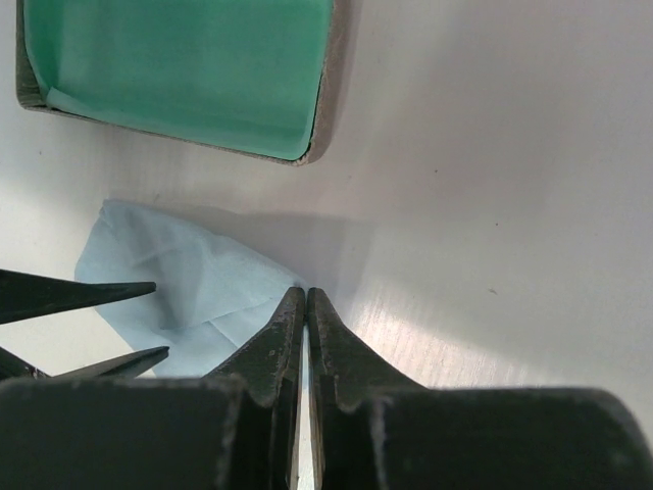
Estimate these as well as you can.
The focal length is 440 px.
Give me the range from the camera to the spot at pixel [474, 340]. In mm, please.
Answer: 159
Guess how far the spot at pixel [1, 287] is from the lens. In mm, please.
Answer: 135
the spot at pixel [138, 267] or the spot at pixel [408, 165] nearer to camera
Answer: spot at pixel [408, 165]
